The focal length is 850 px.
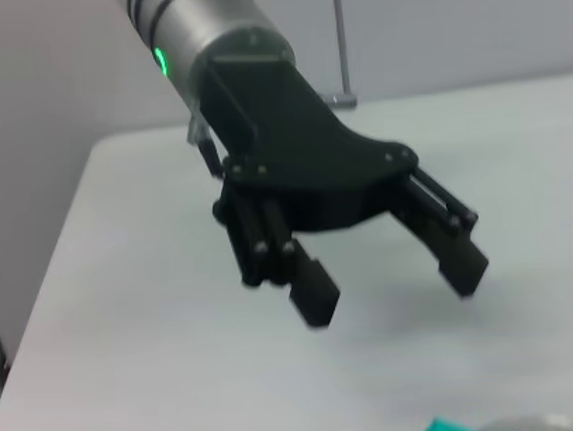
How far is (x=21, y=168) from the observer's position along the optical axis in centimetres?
84.2

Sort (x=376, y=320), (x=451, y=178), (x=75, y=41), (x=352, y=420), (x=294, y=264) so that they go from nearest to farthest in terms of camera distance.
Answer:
(x=294, y=264)
(x=352, y=420)
(x=376, y=320)
(x=451, y=178)
(x=75, y=41)

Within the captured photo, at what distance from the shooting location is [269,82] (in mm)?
416

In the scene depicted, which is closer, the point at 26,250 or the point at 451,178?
the point at 451,178

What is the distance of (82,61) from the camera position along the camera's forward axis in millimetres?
787

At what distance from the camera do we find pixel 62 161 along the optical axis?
84.0cm

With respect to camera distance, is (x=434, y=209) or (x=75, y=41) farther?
(x=75, y=41)

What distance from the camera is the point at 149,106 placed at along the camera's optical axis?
0.811m

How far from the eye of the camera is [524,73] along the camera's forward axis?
810mm

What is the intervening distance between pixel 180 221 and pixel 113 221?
5.6 centimetres

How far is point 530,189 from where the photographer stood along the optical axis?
614mm

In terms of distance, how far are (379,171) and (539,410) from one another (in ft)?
0.505

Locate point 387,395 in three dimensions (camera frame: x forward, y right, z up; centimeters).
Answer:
(44.8, 5.3, -9.5)

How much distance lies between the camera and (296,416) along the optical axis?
44.6 centimetres

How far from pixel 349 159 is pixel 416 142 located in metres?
0.352

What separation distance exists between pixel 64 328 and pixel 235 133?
0.726 feet

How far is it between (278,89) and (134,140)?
0.416m

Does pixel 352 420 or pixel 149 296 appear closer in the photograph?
pixel 352 420

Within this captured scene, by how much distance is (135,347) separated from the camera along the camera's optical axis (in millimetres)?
522

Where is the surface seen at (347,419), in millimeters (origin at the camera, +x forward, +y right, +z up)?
(437, 31, -104)

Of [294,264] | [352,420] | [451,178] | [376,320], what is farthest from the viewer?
[451,178]

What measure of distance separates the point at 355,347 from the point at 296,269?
15.8 centimetres

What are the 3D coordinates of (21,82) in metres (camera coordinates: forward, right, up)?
(0.799, -0.239, 0.121)
